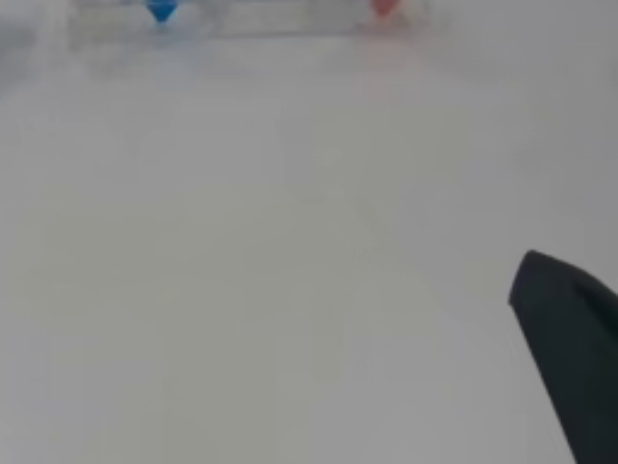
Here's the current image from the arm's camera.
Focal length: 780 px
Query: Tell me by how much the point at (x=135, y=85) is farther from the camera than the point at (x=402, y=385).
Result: 17.1 cm
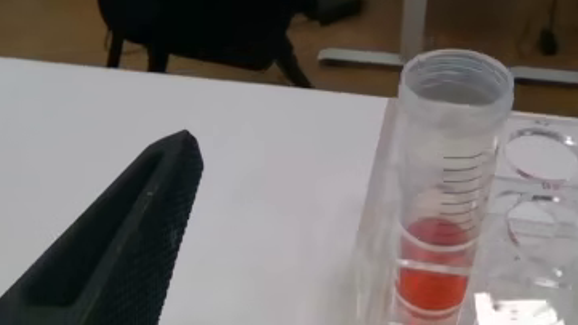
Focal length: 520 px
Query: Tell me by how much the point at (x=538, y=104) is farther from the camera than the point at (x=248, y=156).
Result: 115.0 cm
